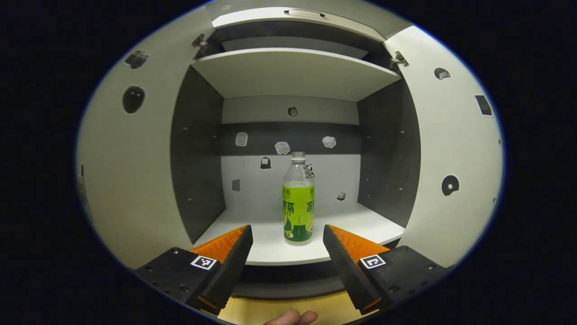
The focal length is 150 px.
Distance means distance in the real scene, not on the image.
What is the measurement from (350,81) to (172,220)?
0.53 metres

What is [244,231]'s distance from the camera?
0.14m

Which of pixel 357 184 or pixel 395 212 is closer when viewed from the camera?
pixel 395 212

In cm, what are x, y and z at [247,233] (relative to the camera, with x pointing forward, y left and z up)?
(13.8, 4.4, -8.5)

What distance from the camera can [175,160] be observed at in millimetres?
197

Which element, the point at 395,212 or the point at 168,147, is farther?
the point at 395,212

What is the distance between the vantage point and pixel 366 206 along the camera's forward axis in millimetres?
424

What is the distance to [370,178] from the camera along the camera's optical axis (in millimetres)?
416

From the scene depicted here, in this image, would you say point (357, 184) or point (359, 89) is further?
point (357, 184)

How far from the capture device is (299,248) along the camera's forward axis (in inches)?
9.75

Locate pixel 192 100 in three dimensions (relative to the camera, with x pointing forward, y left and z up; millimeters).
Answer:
(228, 202, 155)

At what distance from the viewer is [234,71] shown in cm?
25.9

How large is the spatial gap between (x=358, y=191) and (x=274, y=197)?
31.1 cm

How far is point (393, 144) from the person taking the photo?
11.80 inches

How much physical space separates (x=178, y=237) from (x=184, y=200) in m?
0.08

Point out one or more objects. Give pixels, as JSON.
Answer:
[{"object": "clear bottle", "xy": [297, 198]}]

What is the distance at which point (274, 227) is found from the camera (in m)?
0.34

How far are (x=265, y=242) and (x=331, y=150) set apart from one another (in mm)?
368
